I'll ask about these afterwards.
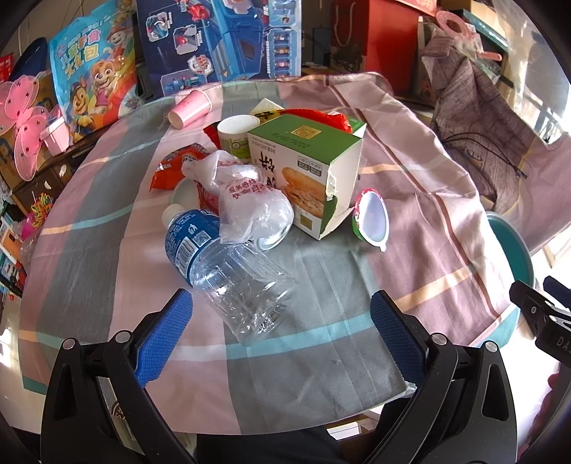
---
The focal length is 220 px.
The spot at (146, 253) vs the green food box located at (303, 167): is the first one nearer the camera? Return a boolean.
False
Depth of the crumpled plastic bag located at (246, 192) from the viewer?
The crumpled plastic bag located at (246, 192) sits about 0.159 m away.
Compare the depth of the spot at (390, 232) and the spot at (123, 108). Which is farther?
The spot at (123, 108).
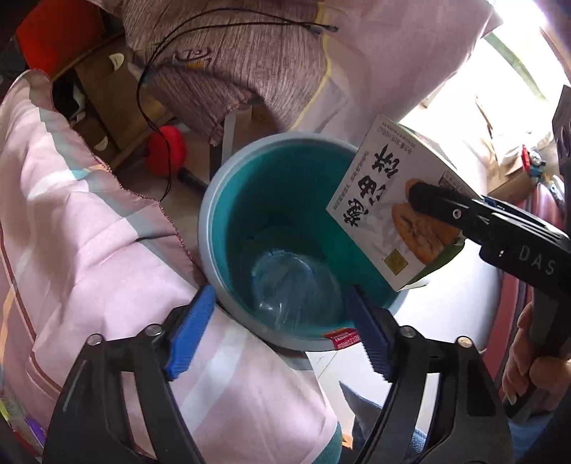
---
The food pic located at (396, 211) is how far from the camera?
The camera is 0.133 m from the food pic located at (396, 211).
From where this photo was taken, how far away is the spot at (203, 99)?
About 0.238 m.
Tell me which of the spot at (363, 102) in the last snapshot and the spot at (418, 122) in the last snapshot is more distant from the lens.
I think the spot at (418, 122) in the last snapshot.
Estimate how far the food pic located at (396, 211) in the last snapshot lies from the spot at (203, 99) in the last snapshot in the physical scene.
It's about 0.263 m.
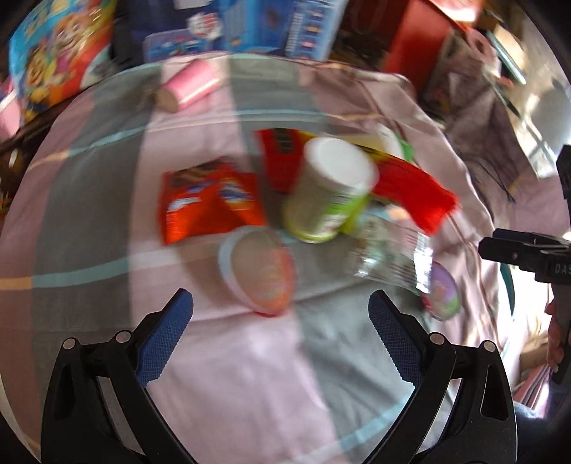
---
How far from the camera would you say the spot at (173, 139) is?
Looks like 0.246 m.
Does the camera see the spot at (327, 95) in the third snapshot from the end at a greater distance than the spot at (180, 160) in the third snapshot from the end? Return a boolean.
True
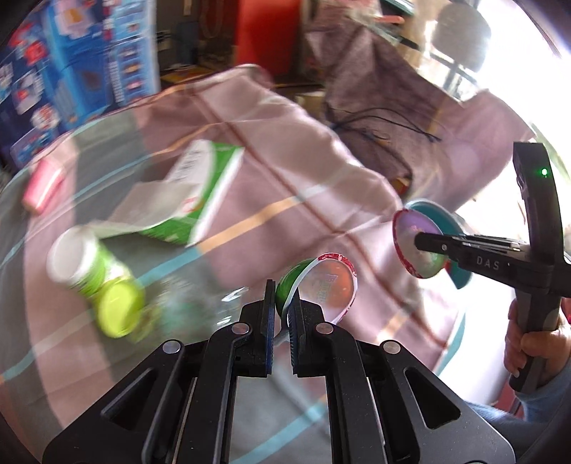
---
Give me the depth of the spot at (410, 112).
It's roughly 0.556 m from the lens.
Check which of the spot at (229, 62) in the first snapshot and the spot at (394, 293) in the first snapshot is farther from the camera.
I'd go with the spot at (229, 62) in the first snapshot.
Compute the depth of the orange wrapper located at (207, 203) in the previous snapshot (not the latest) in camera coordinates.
The depth is 0.169 m.
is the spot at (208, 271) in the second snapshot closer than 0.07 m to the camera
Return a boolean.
False
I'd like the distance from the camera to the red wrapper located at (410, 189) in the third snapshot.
I'd say 0.173 m.
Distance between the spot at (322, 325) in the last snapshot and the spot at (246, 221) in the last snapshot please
approx 0.196 m
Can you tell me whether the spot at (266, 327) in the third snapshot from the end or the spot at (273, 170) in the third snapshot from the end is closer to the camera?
The spot at (266, 327) in the third snapshot from the end, I think.
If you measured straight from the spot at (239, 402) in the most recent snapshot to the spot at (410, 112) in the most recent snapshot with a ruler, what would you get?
Estimated: 0.833 m.
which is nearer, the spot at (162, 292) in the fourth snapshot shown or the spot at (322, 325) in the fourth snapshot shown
The spot at (322, 325) in the fourth snapshot shown, it seems.
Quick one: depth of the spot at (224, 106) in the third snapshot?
That's 0.297 m.
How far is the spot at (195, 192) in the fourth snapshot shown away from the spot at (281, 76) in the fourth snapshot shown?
0.557 m or so.
